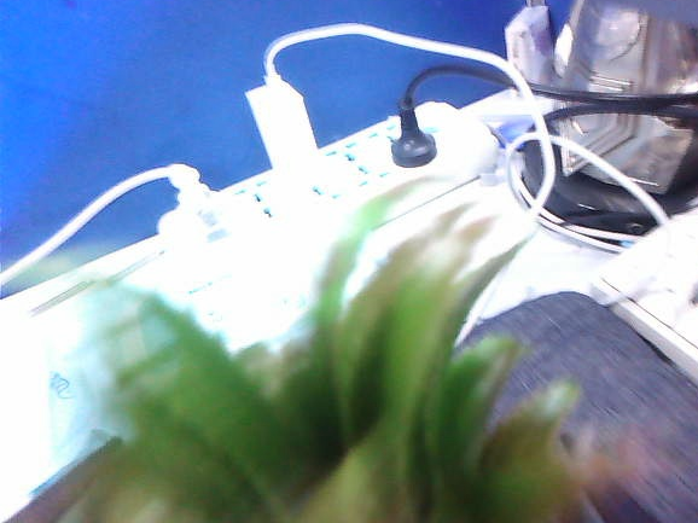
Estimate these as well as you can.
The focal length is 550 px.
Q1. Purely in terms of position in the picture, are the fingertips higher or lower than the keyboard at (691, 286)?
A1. Lower

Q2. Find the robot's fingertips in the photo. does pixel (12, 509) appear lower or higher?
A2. Lower

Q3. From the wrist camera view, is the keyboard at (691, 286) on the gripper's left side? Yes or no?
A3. No

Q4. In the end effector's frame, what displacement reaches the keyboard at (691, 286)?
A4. 6.6 inches to the right, 4.0 inches down, 7.2 inches forward

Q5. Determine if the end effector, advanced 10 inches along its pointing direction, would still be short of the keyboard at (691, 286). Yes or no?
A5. No

